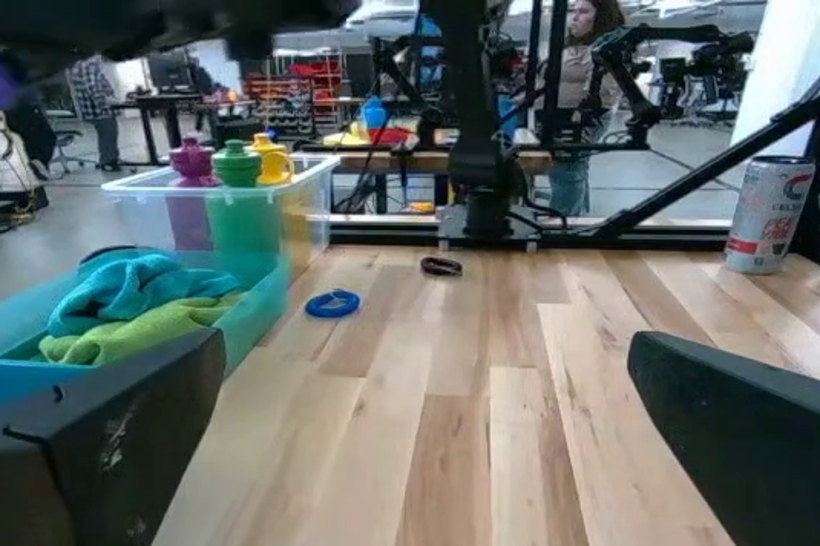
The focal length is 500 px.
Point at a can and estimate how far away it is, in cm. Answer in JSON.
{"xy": [777, 181], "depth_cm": 61.7}
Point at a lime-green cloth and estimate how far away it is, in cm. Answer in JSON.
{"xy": [114, 339], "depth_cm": 39.8}
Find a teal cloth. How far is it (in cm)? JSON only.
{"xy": [134, 284], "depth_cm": 45.4}
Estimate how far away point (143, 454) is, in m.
0.07
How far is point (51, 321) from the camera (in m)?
0.45
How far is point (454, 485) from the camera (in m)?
0.33
